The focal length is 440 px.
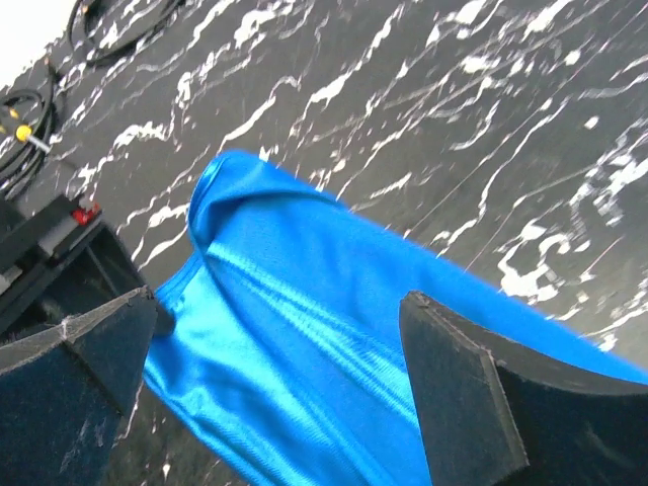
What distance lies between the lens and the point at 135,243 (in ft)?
1.093

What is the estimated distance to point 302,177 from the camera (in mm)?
304

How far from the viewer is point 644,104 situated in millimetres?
249

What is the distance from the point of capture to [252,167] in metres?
0.296

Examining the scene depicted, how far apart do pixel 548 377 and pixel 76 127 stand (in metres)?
0.471

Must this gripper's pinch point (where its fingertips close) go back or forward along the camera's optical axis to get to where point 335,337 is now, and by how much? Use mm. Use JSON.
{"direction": "forward", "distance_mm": 97}

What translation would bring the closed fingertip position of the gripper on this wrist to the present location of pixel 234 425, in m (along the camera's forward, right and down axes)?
(0.082, -0.031, 0.079)

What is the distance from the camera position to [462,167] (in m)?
0.269

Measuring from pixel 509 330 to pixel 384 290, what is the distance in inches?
2.58

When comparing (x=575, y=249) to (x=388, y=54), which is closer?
(x=575, y=249)

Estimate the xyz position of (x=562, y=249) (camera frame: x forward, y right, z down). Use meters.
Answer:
(0.232, 0.122, 0.003)

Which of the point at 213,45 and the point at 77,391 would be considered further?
the point at 213,45

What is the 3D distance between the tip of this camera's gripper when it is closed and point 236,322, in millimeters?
129

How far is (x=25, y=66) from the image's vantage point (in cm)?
50.9

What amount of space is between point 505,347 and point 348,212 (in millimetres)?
188

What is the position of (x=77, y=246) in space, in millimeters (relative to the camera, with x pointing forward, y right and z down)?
(218, -127, 2)

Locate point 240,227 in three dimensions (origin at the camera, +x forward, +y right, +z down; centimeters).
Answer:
(28.6, -5.5, -1.0)

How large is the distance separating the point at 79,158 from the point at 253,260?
242mm

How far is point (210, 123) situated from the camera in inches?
14.10

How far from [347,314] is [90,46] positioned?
437mm

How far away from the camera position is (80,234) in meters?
0.217

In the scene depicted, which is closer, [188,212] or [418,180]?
[418,180]

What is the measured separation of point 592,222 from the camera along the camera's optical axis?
23.3 centimetres

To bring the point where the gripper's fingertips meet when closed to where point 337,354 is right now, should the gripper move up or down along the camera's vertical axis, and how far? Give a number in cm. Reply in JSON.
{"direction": "down", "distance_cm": 4.2}

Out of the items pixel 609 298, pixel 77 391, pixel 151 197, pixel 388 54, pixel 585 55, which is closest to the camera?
pixel 77 391

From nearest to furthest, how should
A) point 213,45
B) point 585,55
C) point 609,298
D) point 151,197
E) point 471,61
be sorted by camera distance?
1. point 609,298
2. point 585,55
3. point 471,61
4. point 151,197
5. point 213,45

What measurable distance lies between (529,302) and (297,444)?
138 mm
